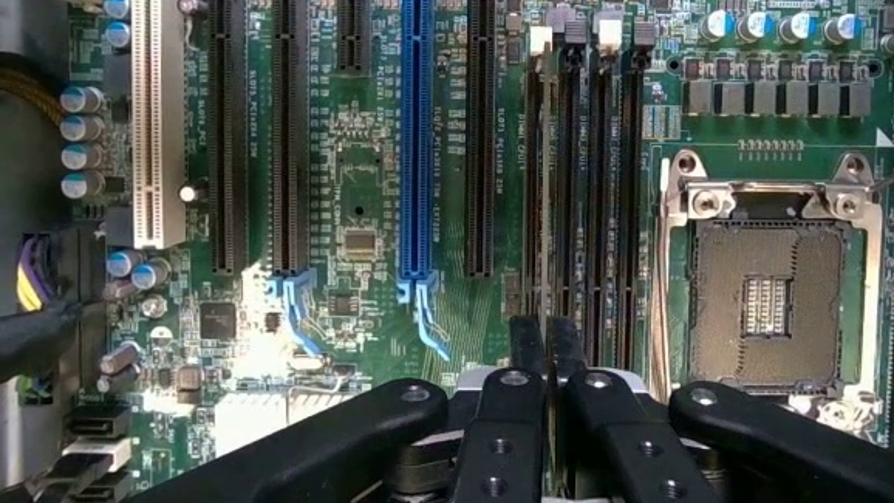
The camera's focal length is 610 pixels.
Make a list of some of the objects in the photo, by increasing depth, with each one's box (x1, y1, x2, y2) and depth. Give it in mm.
1. cylindrical capacitor: [60, 85, 104, 115]; 187 mm
2. cylindrical capacitor: [60, 115, 105, 142]; 187 mm
3. cylindrical capacitor: [60, 144, 105, 170]; 187 mm
4. cylindrical capacitor: [60, 170, 105, 200]; 188 mm
5. cylindrical capacitor: [780, 12, 815, 45]; 189 mm
6. cylindrical capacitor: [823, 14, 858, 45]; 189 mm
7. cylindrical capacitor: [699, 9, 735, 43]; 189 mm
8. cylindrical capacitor: [131, 257, 170, 291]; 191 mm
9. cylindrical capacitor: [99, 340, 141, 376]; 195 mm

